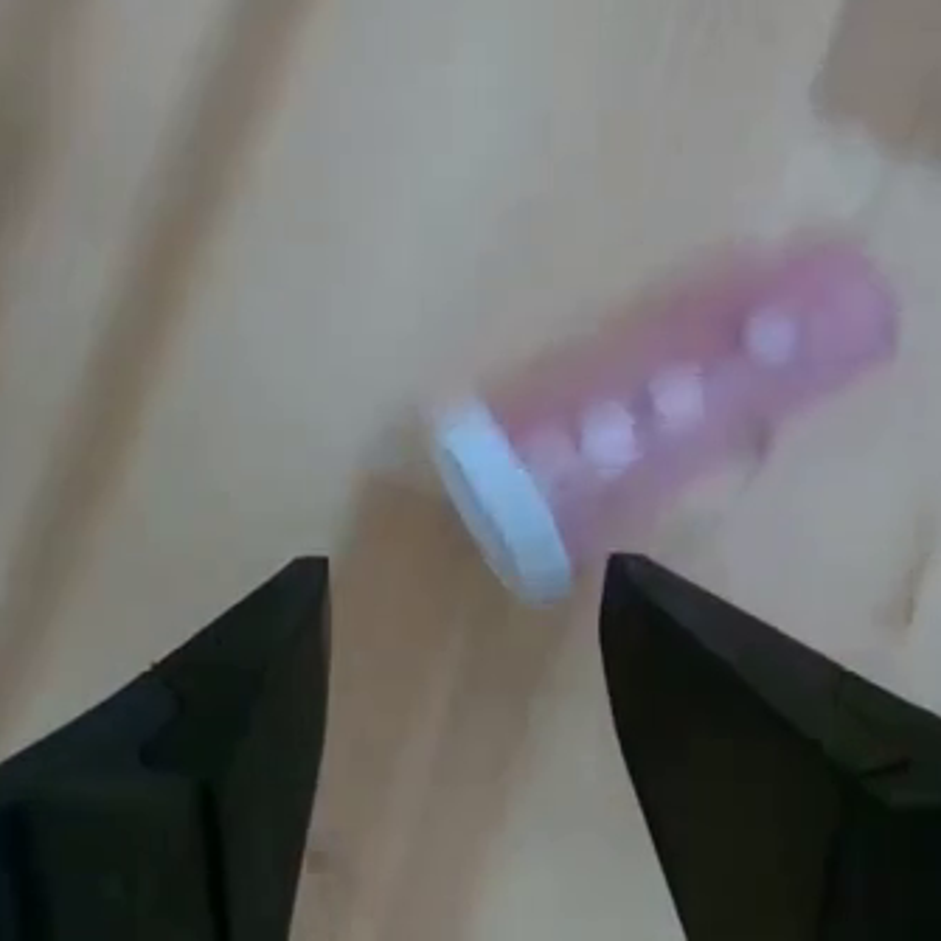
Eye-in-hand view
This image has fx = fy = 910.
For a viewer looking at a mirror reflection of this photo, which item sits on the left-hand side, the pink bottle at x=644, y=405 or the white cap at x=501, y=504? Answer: The pink bottle.
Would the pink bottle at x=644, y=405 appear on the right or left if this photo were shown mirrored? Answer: Left.
